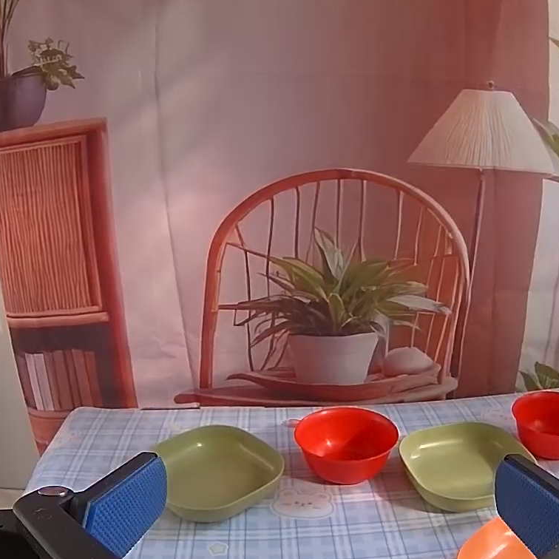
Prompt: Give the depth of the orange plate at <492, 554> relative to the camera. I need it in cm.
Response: 49.1 cm.

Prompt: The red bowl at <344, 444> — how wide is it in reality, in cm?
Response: 11.3 cm.

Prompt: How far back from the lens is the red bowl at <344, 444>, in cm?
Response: 67.6 cm.

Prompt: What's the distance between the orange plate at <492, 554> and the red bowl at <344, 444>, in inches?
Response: 9.6 in.

